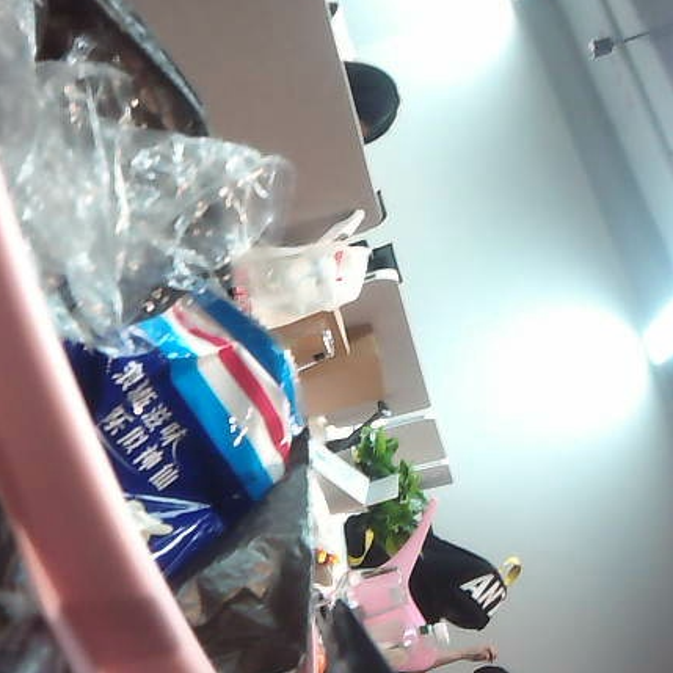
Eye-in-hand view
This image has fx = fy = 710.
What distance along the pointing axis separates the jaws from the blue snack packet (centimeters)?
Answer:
about 14.0 cm
